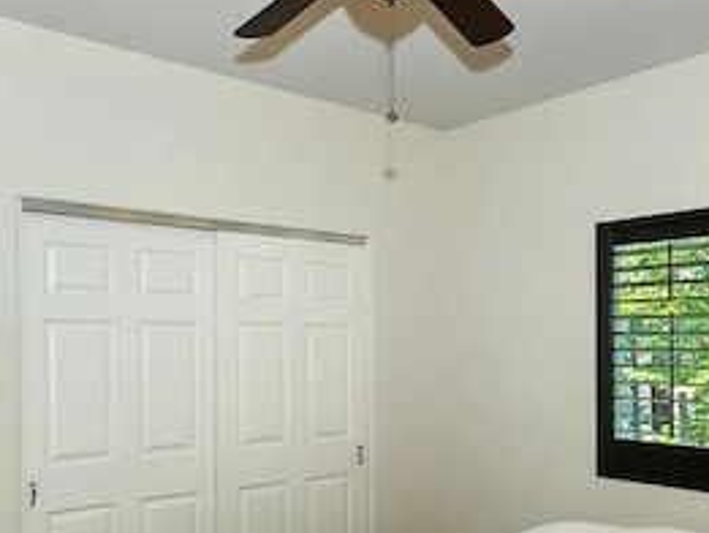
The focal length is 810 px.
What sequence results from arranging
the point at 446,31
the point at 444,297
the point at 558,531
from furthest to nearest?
the point at 444,297
the point at 446,31
the point at 558,531

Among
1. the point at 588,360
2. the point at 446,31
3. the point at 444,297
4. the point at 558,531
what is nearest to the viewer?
the point at 558,531

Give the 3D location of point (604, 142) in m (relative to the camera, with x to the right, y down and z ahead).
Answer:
(1.14, -0.55, 3.76)

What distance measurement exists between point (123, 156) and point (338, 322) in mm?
1339

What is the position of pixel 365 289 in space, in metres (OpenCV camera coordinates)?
(0.06, 0.13, 4.18)

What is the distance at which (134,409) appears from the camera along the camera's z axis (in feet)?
11.0

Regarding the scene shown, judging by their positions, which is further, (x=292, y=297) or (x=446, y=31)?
(x=292, y=297)

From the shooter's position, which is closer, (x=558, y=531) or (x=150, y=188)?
(x=558, y=531)

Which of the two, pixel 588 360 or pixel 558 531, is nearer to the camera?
pixel 558 531

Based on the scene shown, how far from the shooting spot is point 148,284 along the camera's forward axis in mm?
3442

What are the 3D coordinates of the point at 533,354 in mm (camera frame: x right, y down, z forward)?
(883, 446, 3963)

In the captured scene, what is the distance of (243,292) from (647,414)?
1.90 meters

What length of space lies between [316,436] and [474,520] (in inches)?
38.3

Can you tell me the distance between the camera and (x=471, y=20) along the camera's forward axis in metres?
2.13

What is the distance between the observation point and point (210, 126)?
3613 mm

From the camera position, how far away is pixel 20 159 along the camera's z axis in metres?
3.08

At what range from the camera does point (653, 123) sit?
3.58 meters

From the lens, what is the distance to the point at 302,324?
3924mm

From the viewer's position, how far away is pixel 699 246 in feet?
11.2

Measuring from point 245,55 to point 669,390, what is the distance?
229cm

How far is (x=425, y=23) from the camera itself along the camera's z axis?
3.12m

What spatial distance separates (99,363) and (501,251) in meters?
2.06

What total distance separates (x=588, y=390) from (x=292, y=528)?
1.54 metres
